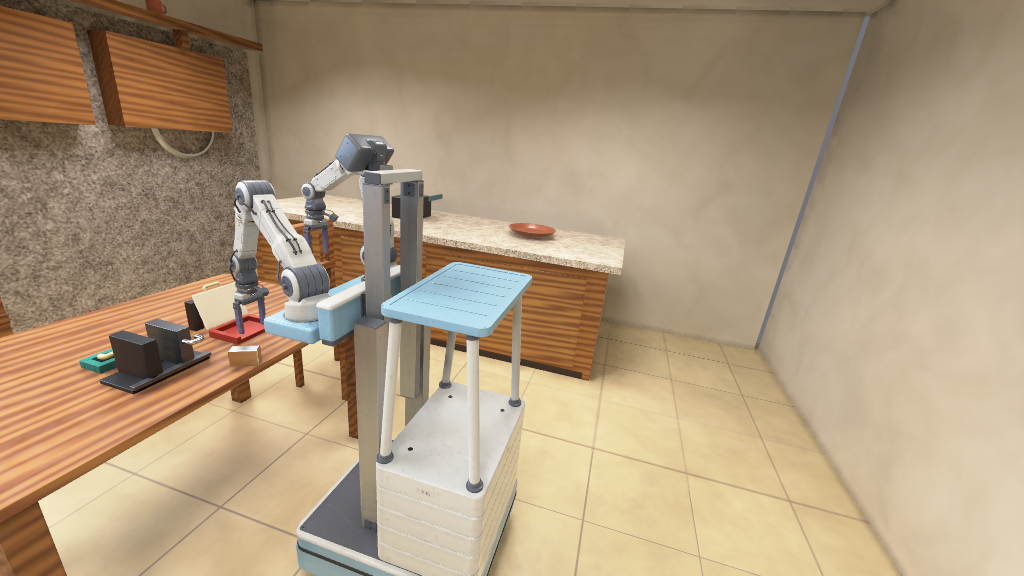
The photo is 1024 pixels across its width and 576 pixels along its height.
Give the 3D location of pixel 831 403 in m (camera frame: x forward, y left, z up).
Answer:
(2.474, -1.954, -0.706)

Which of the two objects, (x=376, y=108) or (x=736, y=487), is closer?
(x=736, y=487)

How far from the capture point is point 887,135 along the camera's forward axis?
241.8 centimetres

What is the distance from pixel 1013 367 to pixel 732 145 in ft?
7.727

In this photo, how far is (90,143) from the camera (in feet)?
9.869

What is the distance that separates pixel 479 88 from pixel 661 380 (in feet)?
9.786

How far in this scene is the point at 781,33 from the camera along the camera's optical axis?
3.000m

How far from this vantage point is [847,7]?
2.794 metres

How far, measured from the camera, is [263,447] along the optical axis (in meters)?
2.069

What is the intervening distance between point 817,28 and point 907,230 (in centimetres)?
180.0

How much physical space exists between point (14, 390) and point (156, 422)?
482 millimetres

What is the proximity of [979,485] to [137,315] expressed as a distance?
3322mm

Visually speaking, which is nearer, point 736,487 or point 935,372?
point 935,372

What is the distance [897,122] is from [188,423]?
4.326 m

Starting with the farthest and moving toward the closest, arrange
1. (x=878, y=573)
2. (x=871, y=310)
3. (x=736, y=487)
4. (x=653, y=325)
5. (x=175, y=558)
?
(x=653, y=325), (x=871, y=310), (x=736, y=487), (x=878, y=573), (x=175, y=558)

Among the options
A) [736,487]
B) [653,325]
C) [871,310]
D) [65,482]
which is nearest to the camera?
[65,482]

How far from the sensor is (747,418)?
271.3cm

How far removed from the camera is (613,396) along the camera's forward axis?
2807 millimetres

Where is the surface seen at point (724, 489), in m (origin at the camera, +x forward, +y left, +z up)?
(2.100, -1.103, -1.046)

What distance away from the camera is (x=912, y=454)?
5.914 ft

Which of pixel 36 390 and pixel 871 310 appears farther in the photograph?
pixel 871 310

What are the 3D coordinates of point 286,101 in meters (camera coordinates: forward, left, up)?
(4.303, 2.399, 1.984)

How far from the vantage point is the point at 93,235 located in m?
3.124
